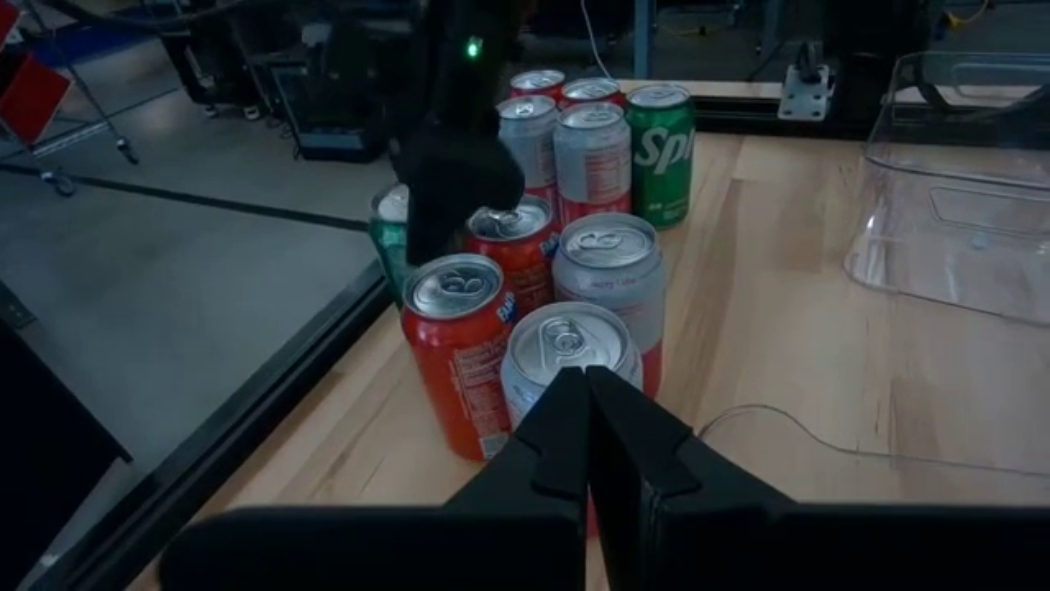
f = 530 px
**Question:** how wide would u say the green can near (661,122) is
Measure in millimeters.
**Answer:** 52 mm

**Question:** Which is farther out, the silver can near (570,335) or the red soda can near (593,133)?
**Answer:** the red soda can

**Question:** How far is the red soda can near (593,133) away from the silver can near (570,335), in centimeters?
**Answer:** 23.8 cm

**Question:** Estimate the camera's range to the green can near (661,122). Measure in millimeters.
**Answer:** 446 mm

